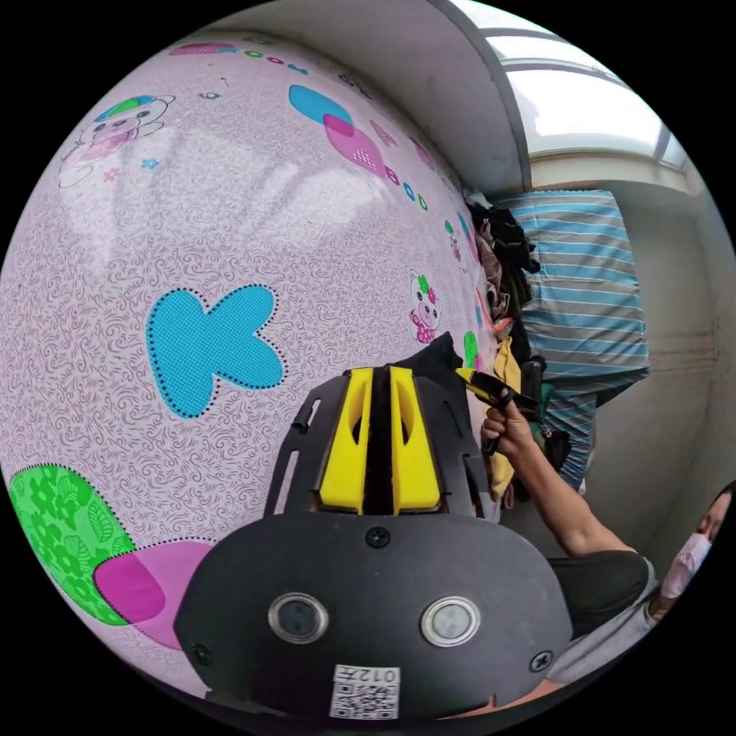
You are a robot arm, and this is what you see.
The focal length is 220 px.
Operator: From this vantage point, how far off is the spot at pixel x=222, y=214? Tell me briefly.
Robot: About 4.6 inches.
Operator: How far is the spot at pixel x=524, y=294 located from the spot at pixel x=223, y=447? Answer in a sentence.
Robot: It's about 48.2 inches.
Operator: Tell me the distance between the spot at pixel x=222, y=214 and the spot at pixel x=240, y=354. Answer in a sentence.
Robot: It comes to 4.5 inches.
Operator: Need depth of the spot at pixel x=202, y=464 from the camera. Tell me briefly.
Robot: Estimated at 4.2 inches.
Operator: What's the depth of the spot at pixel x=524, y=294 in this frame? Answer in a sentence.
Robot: It's roughly 34.3 inches from the lens.
